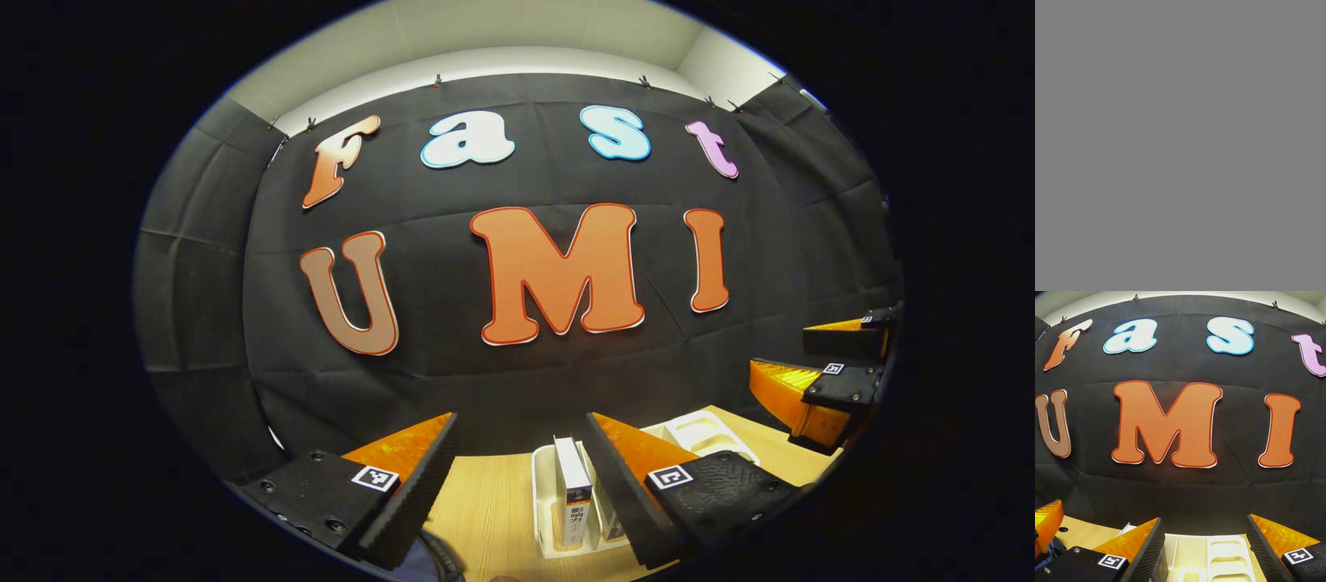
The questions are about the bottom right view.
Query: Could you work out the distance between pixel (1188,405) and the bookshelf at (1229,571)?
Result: About 52.8 cm.
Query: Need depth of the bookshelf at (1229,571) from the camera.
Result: About 24.5 cm.
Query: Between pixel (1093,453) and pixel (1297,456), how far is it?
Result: About 77.9 cm.
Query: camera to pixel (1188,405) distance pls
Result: About 51.6 cm.
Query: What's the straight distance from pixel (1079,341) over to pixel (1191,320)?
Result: About 52.2 cm.
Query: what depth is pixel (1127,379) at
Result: About 53.8 cm.
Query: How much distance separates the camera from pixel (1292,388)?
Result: About 52.3 cm.
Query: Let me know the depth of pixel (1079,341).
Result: About 56.0 cm.
